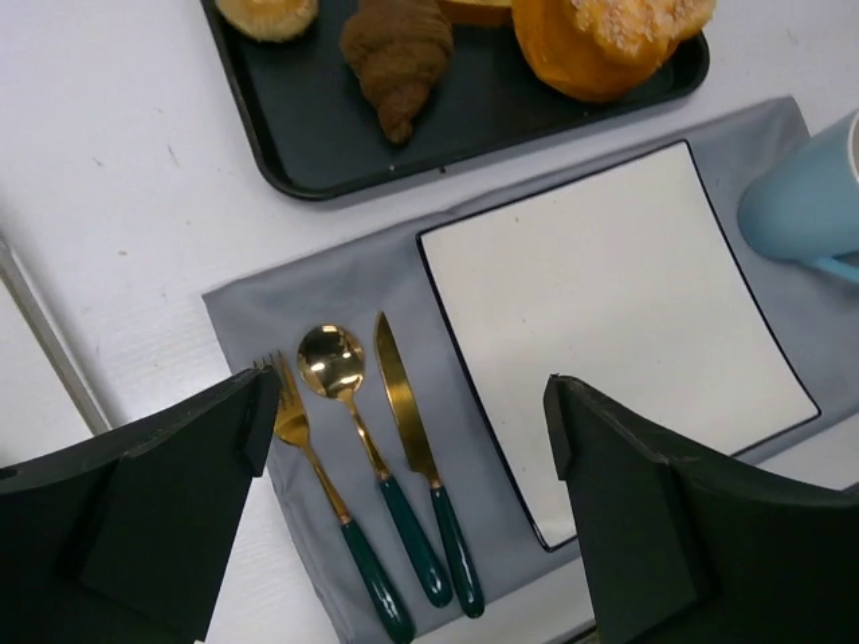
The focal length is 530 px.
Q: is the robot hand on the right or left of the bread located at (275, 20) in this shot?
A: right
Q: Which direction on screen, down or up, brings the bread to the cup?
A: down
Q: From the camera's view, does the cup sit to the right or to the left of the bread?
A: right
